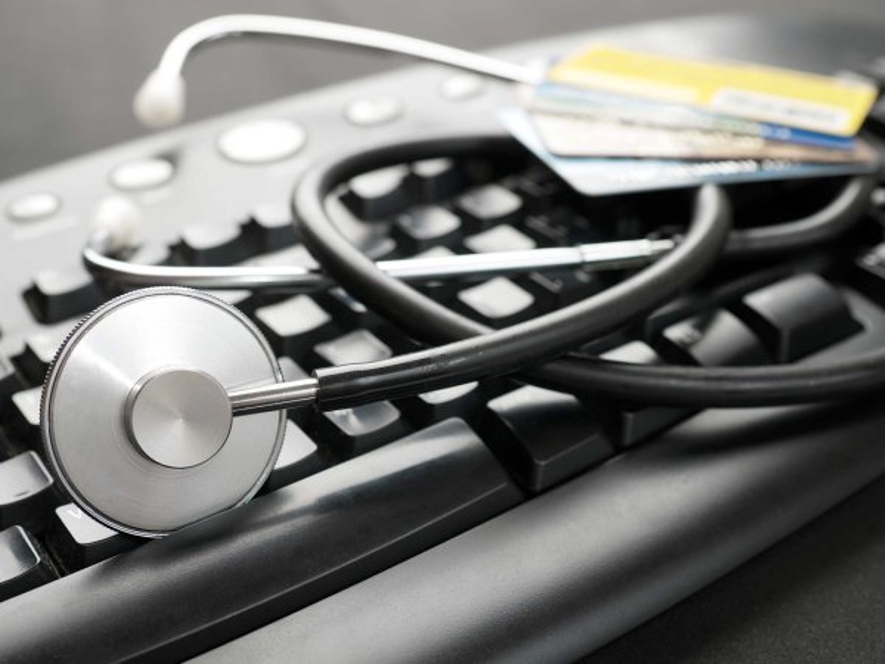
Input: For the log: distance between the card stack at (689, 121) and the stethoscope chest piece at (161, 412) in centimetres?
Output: 18.6 centimetres
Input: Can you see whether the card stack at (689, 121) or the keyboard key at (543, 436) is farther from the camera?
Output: the card stack
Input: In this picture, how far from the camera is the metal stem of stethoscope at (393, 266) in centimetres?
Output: 36.0 centimetres
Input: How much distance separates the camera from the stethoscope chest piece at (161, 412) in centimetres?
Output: 30.9 centimetres
